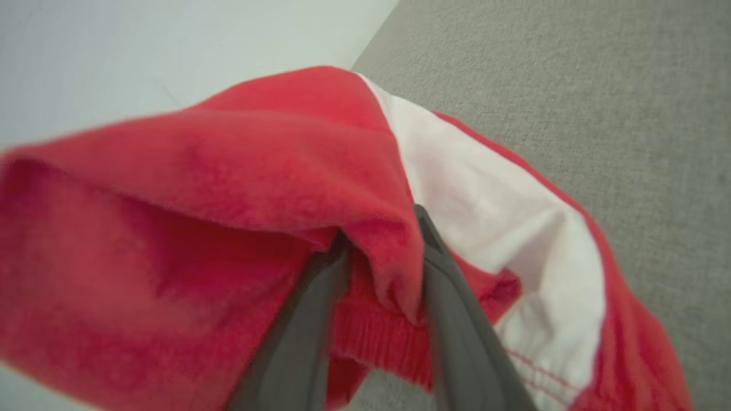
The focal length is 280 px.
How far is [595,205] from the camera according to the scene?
112 mm

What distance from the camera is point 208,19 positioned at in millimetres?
300

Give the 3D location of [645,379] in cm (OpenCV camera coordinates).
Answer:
(8.0, 5.1, 7.6)

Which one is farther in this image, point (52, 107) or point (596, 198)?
point (52, 107)

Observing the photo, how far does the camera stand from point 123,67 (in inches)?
10.45

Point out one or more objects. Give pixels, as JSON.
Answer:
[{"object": "clothing", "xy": [200, 188]}]

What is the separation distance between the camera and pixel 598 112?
0.424ft

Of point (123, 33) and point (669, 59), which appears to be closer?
point (669, 59)

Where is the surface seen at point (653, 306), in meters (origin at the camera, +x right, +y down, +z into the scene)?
(0.094, 0.034, 0.089)

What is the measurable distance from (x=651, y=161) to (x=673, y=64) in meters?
0.055

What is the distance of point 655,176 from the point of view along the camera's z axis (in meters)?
0.105

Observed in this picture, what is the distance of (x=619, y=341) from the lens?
0.261ft

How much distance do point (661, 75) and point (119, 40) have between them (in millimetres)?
403

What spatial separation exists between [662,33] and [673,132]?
62 millimetres

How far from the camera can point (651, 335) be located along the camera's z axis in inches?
3.14

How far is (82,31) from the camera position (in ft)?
0.775

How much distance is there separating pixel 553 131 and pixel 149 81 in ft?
1.176

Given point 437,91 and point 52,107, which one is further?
point 52,107
